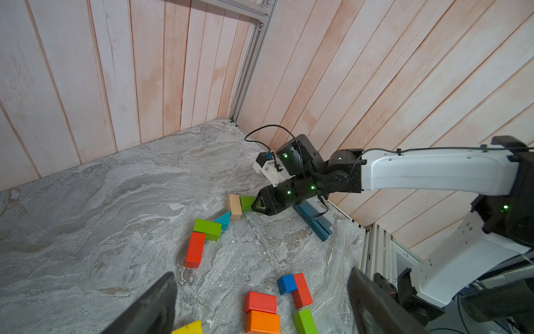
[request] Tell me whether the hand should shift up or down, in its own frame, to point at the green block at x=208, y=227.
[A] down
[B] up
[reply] [A] down
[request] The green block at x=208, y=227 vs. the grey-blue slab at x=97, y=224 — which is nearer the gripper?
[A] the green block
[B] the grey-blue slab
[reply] [A] the green block
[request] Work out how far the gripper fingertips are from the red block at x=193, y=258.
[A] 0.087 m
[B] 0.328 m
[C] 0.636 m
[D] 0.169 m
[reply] [B] 0.328 m
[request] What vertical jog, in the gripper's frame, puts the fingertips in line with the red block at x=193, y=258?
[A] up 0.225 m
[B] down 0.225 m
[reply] [B] down 0.225 m
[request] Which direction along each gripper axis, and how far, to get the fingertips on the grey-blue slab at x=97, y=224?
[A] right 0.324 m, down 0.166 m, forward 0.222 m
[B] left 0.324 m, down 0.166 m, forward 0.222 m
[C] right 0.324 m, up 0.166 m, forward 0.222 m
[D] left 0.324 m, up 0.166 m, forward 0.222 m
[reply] [B] left 0.324 m, down 0.166 m, forward 0.222 m
